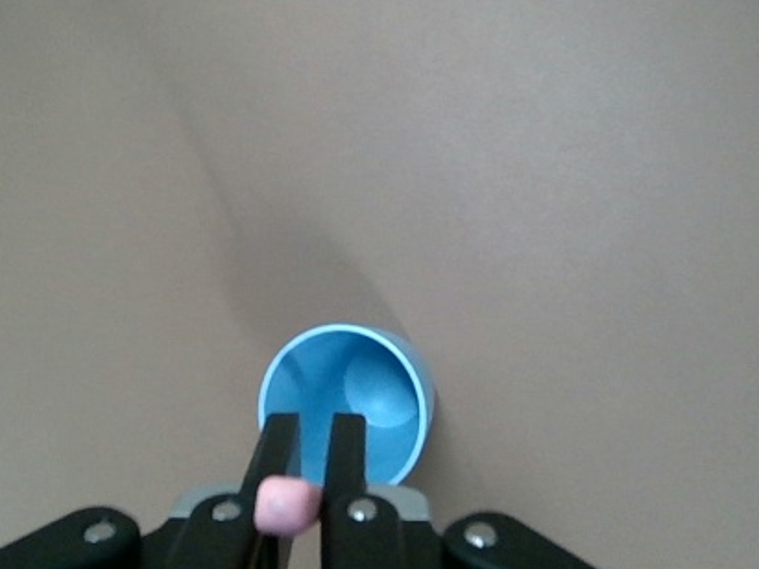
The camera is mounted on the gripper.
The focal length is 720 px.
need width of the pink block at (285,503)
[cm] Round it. about 1 centimeter
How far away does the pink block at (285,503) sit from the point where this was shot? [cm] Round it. about 12 centimeters
